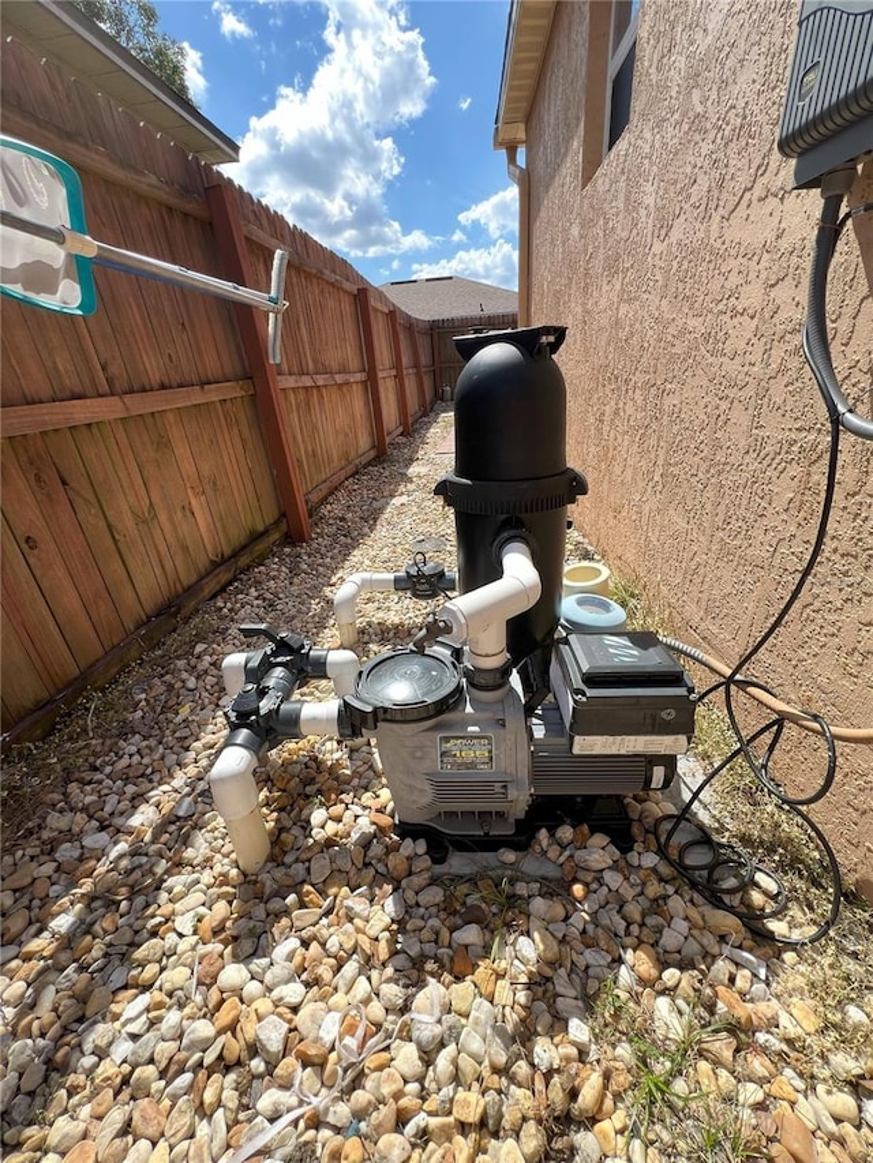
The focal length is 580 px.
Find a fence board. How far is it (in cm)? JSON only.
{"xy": [93, 529], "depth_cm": 184.7}
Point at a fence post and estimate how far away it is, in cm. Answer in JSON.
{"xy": [258, 360], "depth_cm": 270.7}
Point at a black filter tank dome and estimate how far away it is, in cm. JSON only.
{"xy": [512, 468], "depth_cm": 122.7}
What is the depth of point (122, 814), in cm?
147.5
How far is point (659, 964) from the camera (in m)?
1.077
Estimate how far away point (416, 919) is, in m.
1.181
